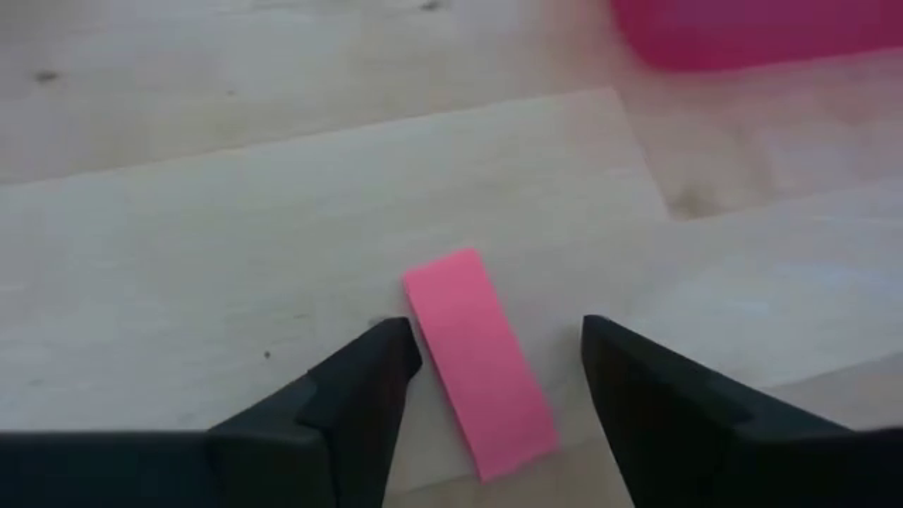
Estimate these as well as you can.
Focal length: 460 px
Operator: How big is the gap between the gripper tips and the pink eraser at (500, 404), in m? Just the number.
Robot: 0.020
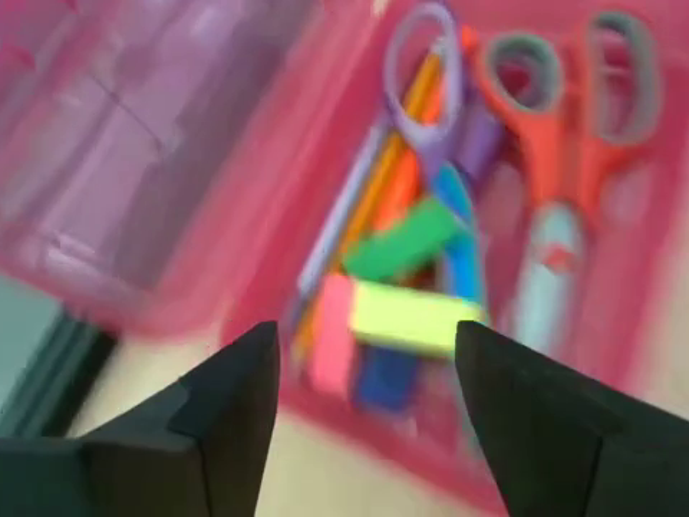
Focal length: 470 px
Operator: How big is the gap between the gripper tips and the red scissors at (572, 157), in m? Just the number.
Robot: 0.129
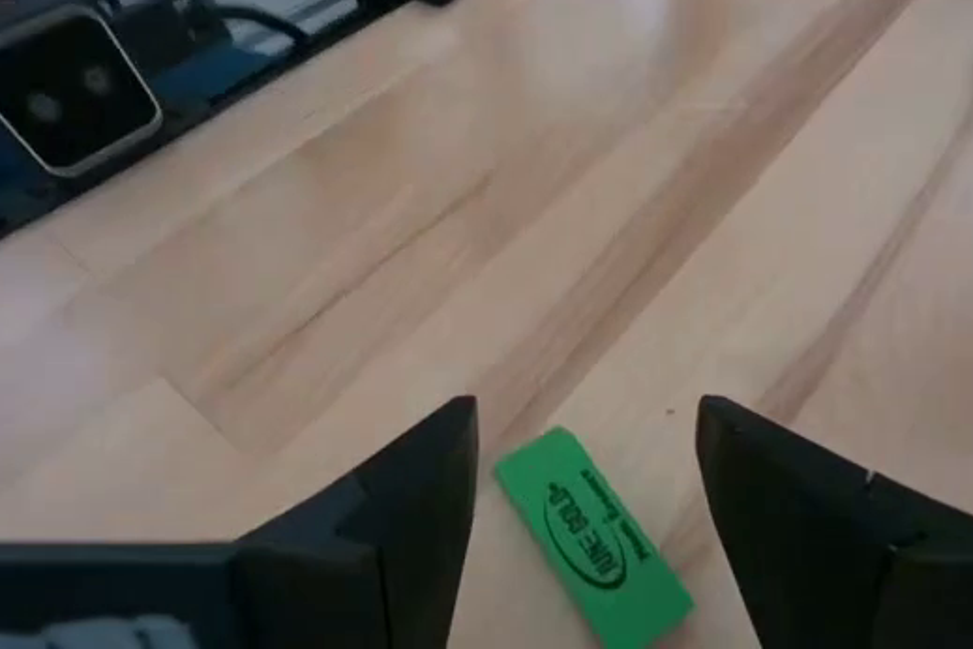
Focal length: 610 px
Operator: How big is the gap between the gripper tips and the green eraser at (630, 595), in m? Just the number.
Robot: 0.038
